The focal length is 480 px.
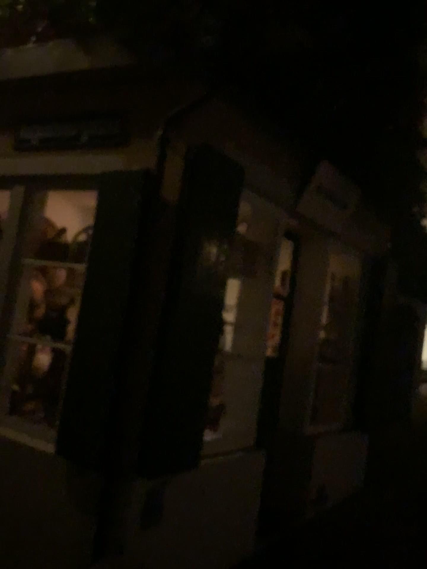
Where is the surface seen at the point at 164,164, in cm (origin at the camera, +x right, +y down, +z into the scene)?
(-25, -59, 250)

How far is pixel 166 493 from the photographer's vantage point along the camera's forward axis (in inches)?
100.0

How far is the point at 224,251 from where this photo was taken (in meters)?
2.68

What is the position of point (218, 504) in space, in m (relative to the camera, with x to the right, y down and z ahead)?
(0.03, 1.36, 2.91)

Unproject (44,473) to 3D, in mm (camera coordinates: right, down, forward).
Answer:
(-906, 1052, 2607)

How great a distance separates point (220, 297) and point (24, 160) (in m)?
1.56

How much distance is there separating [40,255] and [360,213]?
9.03 feet

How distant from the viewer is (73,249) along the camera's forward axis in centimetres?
300

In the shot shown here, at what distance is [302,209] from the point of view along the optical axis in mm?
3605

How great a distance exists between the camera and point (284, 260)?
3.87 meters

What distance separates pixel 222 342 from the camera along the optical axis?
3.43 m

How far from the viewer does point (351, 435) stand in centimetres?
445

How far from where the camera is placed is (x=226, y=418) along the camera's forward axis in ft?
11.3

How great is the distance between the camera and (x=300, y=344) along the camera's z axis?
13.4 feet
